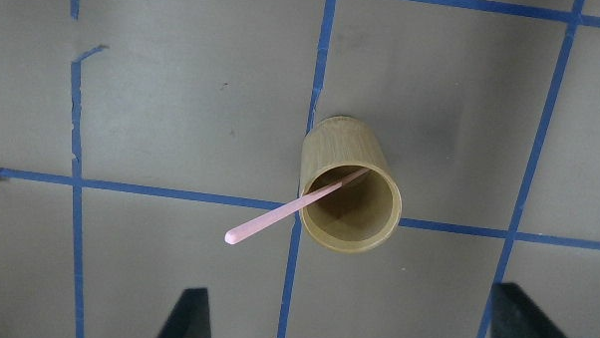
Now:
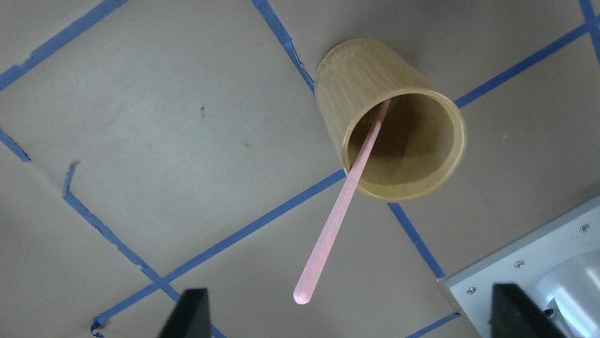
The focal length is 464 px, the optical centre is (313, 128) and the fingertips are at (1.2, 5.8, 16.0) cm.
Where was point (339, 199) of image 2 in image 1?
[281, 208]
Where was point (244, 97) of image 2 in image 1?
[259, 100]
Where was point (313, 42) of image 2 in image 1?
[332, 102]
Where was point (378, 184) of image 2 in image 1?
[312, 221]
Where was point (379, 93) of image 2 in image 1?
[363, 160]
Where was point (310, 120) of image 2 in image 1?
[287, 151]
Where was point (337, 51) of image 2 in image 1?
[345, 119]
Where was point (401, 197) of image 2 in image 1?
[320, 241]
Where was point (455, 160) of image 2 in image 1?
[374, 242]
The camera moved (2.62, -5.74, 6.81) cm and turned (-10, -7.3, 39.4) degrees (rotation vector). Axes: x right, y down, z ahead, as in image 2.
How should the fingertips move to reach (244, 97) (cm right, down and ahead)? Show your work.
Match in image 1: (259, 100)
Lens distortion: small
With the camera's turn undone = (259, 100) rotated by (10, 7.3, -39.4) degrees = (281, 46)
Disparity in y = 46 - 97 = -51 px
Pixels from centre = 46 - 128 = -82 px
Depth = (focal length × move down - pixels from centre × move ahead) / disparity = (464 × (-5.74) - (-82) × 6.81) / (-51) = (-2663.36 - (-558.42)) / (-51) = -2104.94 / (-51) = 41.3 cm
Right of the camera = (x - centre x) × depth / focal length = (244 - 313) × 41.3 / 464 = -6.1 cm
Down from the camera = (y - centre y) × depth / focal length = (97 - 128) × 41.3 / 464 = -2.8 cm
From the fingertips = (right, down, depth) - fingertips = (-6.1, -2.8, 41.3) - (1.2, 5.8, 16.0) = (-7.3, -8.6, 25.3) cm
Between the fingers? no
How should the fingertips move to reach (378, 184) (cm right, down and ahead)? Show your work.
Match in image 1: (312, 221)
Lens distortion: small
With the camera's turn undone = (312, 221) rotated by (10, 7.3, -39.4) degrees = (399, 106)
Disparity in y = 106 - 184 = -78 px
Pixels from centre = 106 - 128 = -22 px
Depth = (focal length × move down - pixels from centre × move ahead) / disparity = (464 × (-5.74) - (-22) × 6.81) / (-78) = (-2663.36 - (-149.82)) / (-78) = -2513.54 / (-78) = 32.2 cm
Right of the camera = (x - centre x) × depth / focal length = (378 - 313) × 32.2 / 464 = 4.5 cm
Down from the camera = (y - centre y) × depth / focal length = (184 - 128) × 32.2 / 464 = 3.9 cm
From the fingertips = (right, down, depth) - fingertips = (4.5, 3.9, 32.2) - (1.2, 5.8, 16.0) = (3.3, -1.9, 16.2) cm
Between the fingers? no
